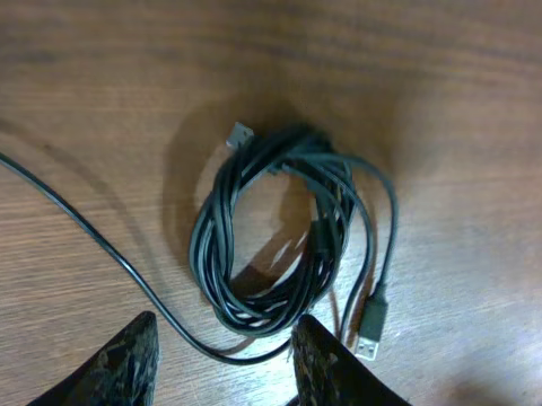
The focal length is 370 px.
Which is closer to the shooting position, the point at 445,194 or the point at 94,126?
the point at 94,126

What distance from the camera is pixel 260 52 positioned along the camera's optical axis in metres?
0.183

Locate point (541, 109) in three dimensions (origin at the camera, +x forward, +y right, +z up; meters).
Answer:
(0.300, 0.206, 0.071)

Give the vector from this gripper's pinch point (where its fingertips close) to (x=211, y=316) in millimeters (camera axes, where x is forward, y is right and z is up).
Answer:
(99, -22, -27)

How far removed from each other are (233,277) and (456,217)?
174mm

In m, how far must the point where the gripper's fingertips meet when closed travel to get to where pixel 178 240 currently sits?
0.092

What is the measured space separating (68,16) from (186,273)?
4.95 inches

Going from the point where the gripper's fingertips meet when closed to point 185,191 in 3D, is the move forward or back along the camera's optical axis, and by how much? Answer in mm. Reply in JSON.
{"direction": "forward", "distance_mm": 81}

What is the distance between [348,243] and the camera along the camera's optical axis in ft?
0.754

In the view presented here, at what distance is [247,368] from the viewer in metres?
0.211

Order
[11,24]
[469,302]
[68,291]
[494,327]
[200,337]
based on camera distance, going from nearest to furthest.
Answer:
1. [11,24]
2. [68,291]
3. [200,337]
4. [469,302]
5. [494,327]

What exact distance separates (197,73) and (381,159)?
124 mm

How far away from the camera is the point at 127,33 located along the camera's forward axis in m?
0.152

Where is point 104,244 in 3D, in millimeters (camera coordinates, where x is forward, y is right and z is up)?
(160, -76, -19)

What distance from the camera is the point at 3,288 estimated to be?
0.473 feet

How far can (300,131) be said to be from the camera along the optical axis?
19.2 centimetres

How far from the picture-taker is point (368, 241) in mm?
235

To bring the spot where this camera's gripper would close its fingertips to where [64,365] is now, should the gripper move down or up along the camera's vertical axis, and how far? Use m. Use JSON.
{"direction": "down", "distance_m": 0.042}

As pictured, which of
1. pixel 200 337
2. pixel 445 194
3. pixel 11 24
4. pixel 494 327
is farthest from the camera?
pixel 494 327

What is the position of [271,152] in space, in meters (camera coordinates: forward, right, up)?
(0.179, 0.000, 0.024)

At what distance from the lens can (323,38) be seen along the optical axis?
199 mm

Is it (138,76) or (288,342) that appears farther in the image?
(288,342)

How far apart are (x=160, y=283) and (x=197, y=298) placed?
0.071ft

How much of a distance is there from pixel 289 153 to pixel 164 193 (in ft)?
0.208

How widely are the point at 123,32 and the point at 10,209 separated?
89 mm

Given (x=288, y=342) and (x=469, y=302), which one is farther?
(x=469, y=302)

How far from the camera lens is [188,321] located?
0.188 metres
